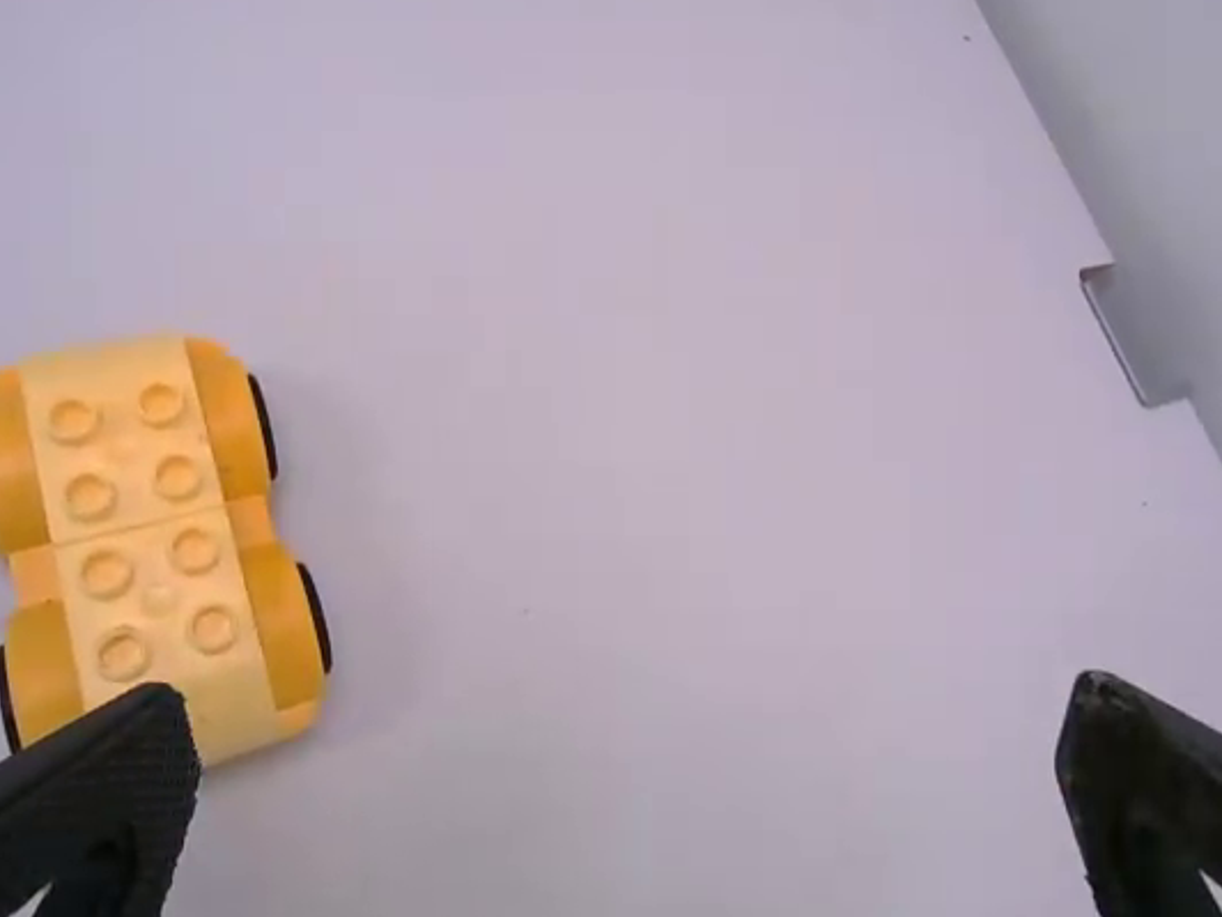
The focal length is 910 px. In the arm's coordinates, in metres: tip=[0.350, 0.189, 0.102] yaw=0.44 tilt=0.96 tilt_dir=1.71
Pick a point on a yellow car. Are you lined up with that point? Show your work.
Yellow car: at (118, 463)
Spot straight below the gripper: (403, 786)
Error right in the picture: about -0.069 m
Error up in the picture: about 0.057 m
Picture right, in the arm's axes = (cos(yaw), sin(yaw)) = (cos(0.44), sin(0.44)) = (0.905, 0.426)
Picture up, in the arm's axes = (-sin(yaw), cos(yaw)) = (-0.426, 0.905)
Move = error right * picture right + error up * picture up = -0.069 * (0.905, 0.426) + 0.057 * (-0.426, 0.905) = (-0.087, 0.022) m
Target = tip + move = (0.350, 0.189) + (-0.087, 0.022) = (0.263, 0.211) m
Distance to move = sqrt((-0.087)^2 + 0.022^2) = 0.090 m
Lined up (within 0.02 m)? 0.090 >= 0.02, so no
